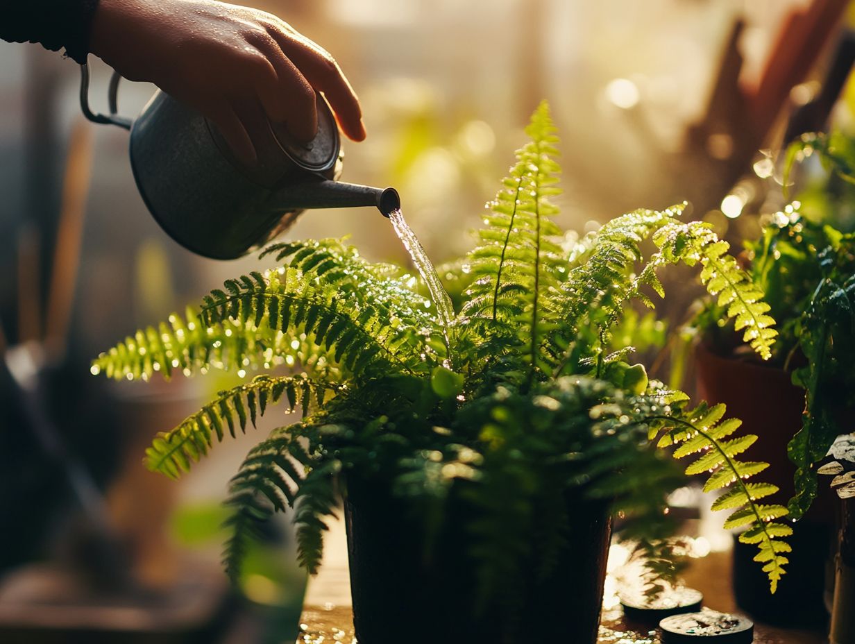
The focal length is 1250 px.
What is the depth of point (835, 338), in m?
0.938
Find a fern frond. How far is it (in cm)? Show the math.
Pixel: (520, 240)
Opposite edges: (530, 366), (543, 104)
Apparent span = sqrt((543 - 530)^2 + (366 - 104)^2) = 262 px
True span: about 18.8 cm
Depth = focal length * true span / apparent span = 1250 * 18.8 / 262 = 89.7 cm
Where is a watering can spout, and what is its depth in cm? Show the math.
Pixel: (337, 196)
Opposite edges: (273, 196), (400, 199)
Apparent span = sqrt((400 - 273)^2 + (199 - 196)^2) = 127 px
True span: about 9.9 cm
Depth = focal length * true span / apparent span = 1250 * 9.9 / 127 = 97.4 cm
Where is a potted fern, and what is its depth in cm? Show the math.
Pixel: (467, 411)
Opposite edges: (98, 370), (754, 437)
Apparent span = sqrt((754 - 98)^2 + (437 - 370)^2) = 659 px
True span: about 45.9 cm
Depth = focal length * true span / apparent span = 1250 * 45.9 / 659 = 87.1 cm
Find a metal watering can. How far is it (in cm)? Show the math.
Pixel: (227, 183)
Opposite edges: (83, 111), (398, 206)
Apparent span = sqrt((398 - 83)^2 + (206 - 111)^2) = 329 px
True span: about 26.5 cm
Depth = focal length * true span / apparent span = 1250 * 26.5 / 329 = 100.7 cm
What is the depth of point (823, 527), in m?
1.018
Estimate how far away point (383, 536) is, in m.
0.856
